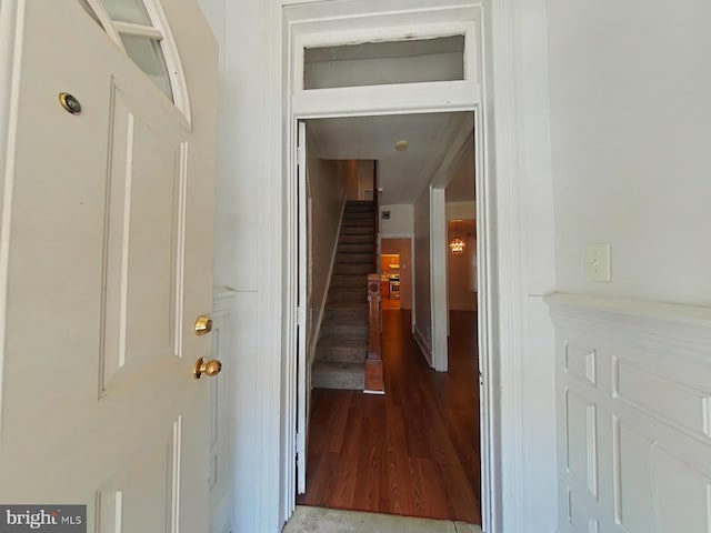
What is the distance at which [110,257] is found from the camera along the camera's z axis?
0.58 m

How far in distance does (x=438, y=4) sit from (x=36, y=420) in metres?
1.95

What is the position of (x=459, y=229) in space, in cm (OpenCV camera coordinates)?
(309, -111, 867)

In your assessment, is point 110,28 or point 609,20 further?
point 609,20

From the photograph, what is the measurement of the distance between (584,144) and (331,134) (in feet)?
7.03

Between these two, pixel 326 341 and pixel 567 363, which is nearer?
pixel 567 363

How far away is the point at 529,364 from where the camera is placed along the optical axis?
4.12ft

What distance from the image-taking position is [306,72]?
5.27 ft

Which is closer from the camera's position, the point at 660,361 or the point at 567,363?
the point at 660,361

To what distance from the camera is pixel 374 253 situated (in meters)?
4.86

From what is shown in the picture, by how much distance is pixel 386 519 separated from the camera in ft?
4.93

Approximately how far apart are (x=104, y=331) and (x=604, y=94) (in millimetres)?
1565

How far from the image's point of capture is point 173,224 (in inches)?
30.5

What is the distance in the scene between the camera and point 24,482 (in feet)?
1.37

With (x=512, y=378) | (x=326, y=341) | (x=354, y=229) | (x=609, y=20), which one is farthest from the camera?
(x=354, y=229)

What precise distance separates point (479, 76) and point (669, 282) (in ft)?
3.83

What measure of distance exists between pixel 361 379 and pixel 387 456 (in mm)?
1242

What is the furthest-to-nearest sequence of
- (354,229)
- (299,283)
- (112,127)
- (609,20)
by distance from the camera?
(354,229) > (299,283) > (609,20) > (112,127)

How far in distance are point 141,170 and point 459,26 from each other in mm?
1626

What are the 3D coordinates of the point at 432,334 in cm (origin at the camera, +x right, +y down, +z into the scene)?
(106, 93, 399)

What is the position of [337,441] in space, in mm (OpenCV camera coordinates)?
(-140, 1336, 2229)

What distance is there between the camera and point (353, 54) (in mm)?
1630

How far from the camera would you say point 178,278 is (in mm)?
795
